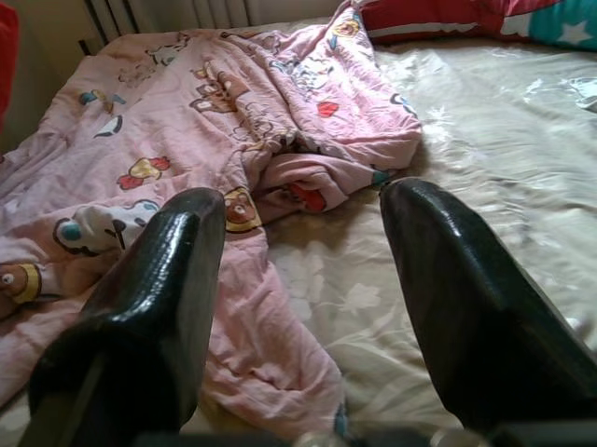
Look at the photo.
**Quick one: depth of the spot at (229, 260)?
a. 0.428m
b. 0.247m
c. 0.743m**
a

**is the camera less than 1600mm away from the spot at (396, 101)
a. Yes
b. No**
a

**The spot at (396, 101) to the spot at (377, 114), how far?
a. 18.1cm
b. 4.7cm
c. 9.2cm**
b

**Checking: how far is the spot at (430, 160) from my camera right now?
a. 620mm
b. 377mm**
a

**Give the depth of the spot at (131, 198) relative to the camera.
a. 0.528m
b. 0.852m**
a

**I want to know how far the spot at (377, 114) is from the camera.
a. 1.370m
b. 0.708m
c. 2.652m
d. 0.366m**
b

